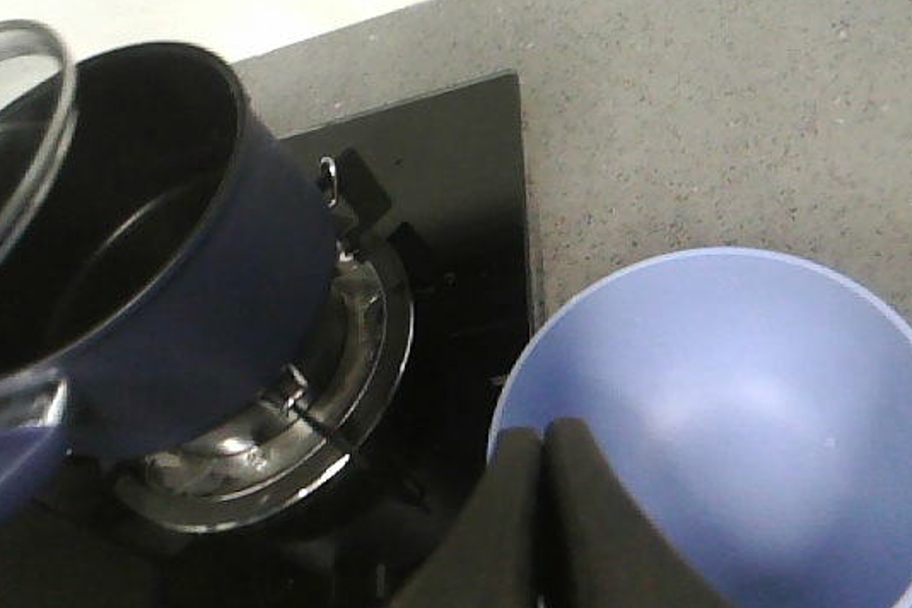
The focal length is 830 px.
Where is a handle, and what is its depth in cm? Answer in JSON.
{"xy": [29, 414], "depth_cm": 28.6}
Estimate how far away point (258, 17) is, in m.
0.589
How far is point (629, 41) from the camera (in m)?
0.500
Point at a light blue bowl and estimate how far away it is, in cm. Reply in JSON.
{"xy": [765, 405], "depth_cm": 33.4}
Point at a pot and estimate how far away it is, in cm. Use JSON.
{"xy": [161, 175], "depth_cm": 40.5}
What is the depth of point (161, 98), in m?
0.379
